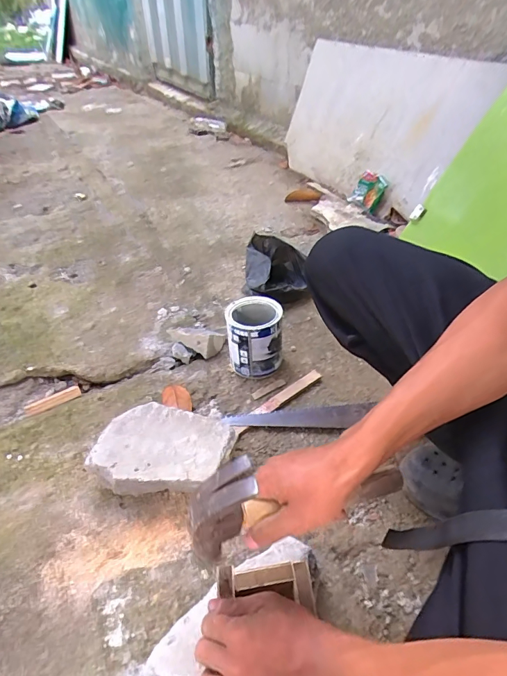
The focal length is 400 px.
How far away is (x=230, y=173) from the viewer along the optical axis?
66.25 inches

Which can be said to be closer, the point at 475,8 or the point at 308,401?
the point at 308,401

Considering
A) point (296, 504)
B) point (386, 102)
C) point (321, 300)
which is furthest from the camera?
point (386, 102)

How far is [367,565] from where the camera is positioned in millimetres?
552

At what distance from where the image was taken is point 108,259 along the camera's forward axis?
1155mm

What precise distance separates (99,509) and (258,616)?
1.104 ft

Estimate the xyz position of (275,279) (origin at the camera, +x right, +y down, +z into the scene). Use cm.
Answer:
(5.9, -16.0, 107.7)

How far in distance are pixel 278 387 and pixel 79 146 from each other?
1727 mm

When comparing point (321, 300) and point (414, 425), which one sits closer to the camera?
point (414, 425)

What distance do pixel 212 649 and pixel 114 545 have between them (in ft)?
0.868

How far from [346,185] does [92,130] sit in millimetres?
1463

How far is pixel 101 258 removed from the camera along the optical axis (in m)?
1.158

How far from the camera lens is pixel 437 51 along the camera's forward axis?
1248mm

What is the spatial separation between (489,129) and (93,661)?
47.58 inches

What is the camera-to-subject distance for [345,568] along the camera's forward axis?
21.81 inches

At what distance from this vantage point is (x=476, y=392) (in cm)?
35.2

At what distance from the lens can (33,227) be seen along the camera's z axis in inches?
50.02

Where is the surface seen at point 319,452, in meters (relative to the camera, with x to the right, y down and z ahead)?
(0.062, 0.107, 0.370)

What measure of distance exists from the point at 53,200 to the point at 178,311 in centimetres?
82.3

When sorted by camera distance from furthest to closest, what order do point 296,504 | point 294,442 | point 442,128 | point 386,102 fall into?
point 386,102 > point 442,128 > point 294,442 > point 296,504

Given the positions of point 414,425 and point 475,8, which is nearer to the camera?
point 414,425

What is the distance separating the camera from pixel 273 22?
2017 mm

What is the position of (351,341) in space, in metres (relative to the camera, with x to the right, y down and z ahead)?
(0.132, 0.005, 0.531)
